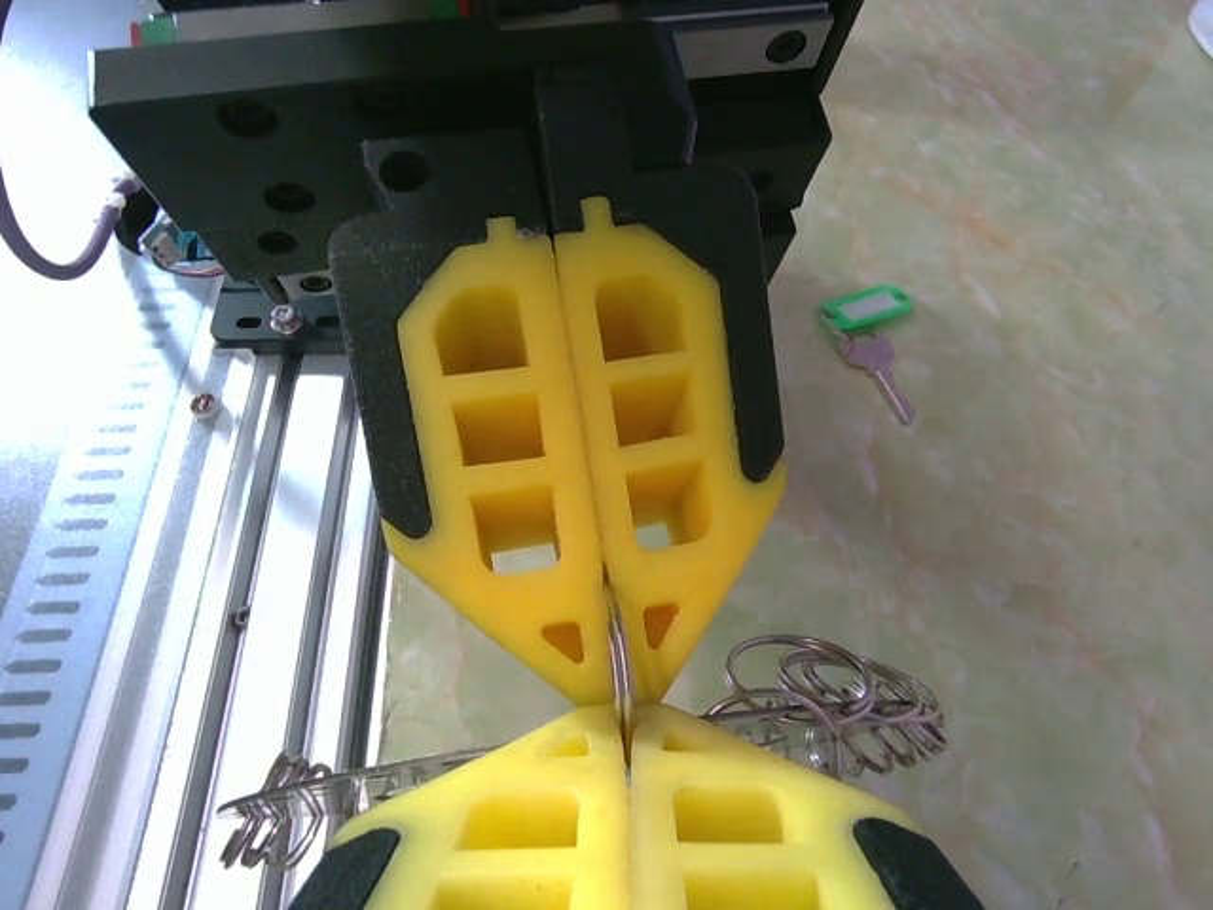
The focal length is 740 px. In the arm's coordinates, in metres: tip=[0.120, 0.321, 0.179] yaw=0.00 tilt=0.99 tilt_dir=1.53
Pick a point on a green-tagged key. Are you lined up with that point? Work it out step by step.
Green-tagged key: at (865, 309)
Where the gripper would land if lowered straight down: (602, 848)
Offset right in the image: about 0.124 m
Offset up in the image: about 0.219 m
Image right, in the arm's axes = (cos(yaw), sin(yaw)) = (cos(0.00), sin(0.00)) = (1.000, 0.000)
Image up, in the arm's axes = (-sin(yaw), cos(yaw)) = (0.000, 1.000)
Move = offset right * image right + offset up * image up = 0.124 * (1.000, 0.000) + 0.219 * (0.000, 1.000) = (0.124, 0.219) m
New position = tip + move = (0.120, 0.321) + (0.124, 0.219) = (0.244, 0.540) m
Distance to move = sqrt(0.124^2 + 0.219^2) = 0.252 m
Lined up (within 0.02 m)? 0.252 >= 0.02, so no
